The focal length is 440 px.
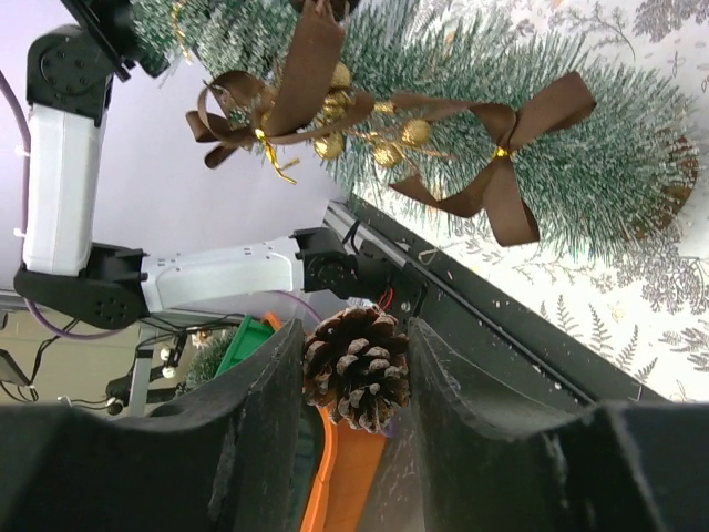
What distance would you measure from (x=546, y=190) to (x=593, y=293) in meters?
0.140

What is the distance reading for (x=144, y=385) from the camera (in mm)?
866

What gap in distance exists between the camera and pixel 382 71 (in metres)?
0.233

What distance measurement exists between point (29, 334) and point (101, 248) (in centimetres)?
46.7

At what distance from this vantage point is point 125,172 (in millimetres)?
745

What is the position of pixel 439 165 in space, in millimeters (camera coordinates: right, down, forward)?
(44, -58, 240)

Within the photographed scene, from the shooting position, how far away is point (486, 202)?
0.740ft

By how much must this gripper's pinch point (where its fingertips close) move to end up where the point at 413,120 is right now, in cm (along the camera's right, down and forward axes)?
(2.8, -9.1, 5.7)

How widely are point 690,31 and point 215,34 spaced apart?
1.168 feet

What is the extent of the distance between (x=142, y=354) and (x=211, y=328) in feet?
0.452

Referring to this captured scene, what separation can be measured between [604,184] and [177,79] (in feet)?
2.261

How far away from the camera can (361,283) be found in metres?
0.612

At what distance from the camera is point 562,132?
0.265m

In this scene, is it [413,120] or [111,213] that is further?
[111,213]

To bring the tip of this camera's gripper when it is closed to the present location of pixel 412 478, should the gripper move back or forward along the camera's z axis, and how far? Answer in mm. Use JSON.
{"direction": "back", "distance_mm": 87}

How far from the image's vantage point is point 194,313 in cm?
88.7

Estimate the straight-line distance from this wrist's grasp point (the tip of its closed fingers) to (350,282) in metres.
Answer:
0.448

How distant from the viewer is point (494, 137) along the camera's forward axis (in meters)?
0.223

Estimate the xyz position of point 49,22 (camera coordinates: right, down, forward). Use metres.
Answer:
(-0.447, -0.358, 0.621)

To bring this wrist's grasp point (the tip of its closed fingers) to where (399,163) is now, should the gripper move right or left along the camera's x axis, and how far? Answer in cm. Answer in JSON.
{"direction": "right", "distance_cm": 2.2}

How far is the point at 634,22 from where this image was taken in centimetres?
37.6

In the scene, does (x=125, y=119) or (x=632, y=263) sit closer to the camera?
(x=632, y=263)

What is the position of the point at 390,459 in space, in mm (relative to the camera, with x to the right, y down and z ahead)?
(40, 238, 546)

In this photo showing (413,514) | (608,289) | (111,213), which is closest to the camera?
(413,514)

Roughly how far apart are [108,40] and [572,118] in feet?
1.234

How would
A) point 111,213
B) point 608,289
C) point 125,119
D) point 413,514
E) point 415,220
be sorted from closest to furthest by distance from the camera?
point 413,514 → point 608,289 → point 415,220 → point 125,119 → point 111,213

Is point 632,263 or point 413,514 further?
point 632,263
